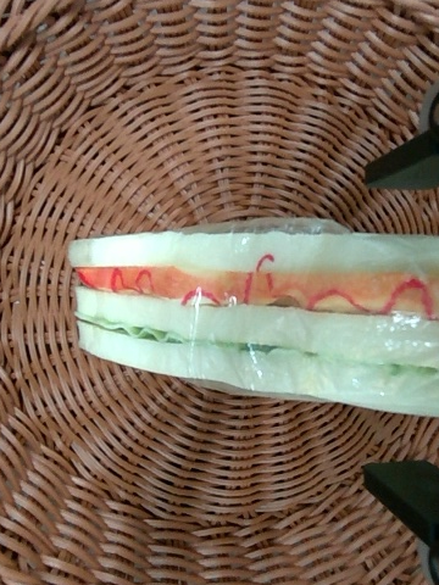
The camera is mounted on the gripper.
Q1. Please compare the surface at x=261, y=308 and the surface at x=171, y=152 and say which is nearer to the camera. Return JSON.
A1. {"value": "surface at x=261, y=308"}

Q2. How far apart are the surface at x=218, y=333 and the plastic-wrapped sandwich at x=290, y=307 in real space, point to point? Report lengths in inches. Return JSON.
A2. {"value_in": 1.0}

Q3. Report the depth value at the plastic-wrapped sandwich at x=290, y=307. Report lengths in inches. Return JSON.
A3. {"value_in": 5.4}

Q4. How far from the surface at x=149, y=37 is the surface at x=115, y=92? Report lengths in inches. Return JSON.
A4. {"value_in": 1.1}

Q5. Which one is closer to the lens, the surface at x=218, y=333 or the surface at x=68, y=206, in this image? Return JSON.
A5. {"value": "surface at x=218, y=333"}

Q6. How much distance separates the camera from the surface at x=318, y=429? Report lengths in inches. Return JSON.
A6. {"value_in": 9.3}

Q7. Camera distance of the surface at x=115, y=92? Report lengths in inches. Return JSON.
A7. {"value_in": 8.3}

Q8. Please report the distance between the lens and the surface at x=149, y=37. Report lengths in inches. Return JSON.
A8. {"value_in": 7.7}

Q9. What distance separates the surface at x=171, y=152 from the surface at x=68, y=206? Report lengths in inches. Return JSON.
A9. {"value_in": 2.0}

